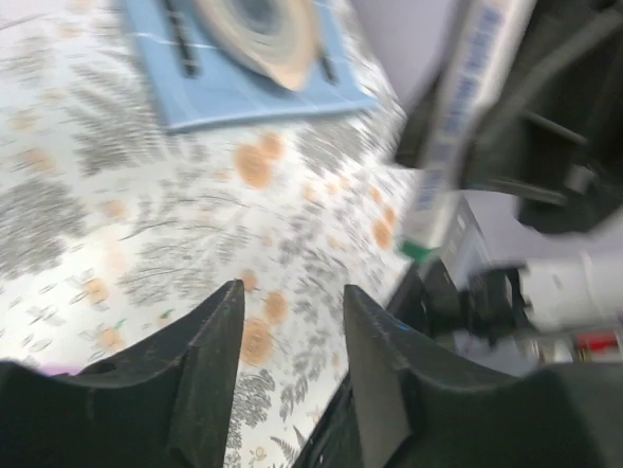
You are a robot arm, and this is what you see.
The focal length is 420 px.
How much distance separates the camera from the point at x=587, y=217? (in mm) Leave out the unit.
272

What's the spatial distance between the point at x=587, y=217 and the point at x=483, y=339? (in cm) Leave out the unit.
28.7

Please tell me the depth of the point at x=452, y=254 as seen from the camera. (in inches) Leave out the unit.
27.5

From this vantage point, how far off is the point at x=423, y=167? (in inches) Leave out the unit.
4.7

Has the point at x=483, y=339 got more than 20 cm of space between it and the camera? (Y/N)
Y

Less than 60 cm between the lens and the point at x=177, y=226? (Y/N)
Y

